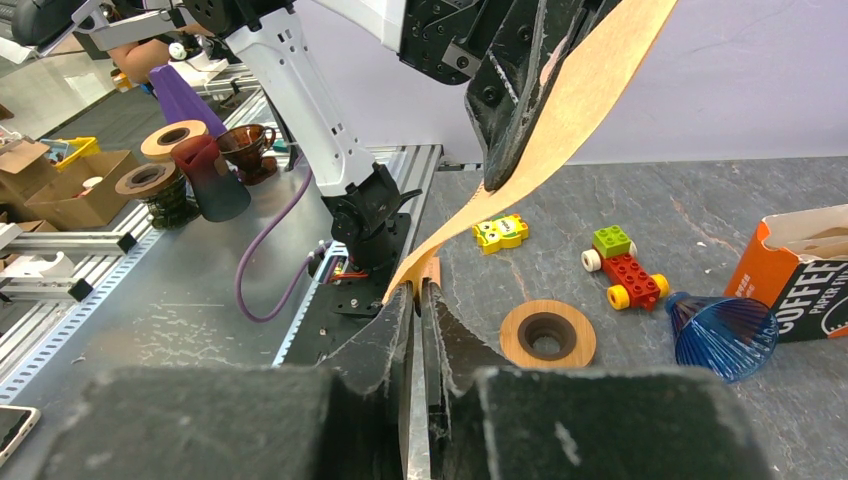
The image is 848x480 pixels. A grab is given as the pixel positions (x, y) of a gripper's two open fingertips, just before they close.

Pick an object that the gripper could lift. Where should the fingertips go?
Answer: [[604, 279], [645, 265]]

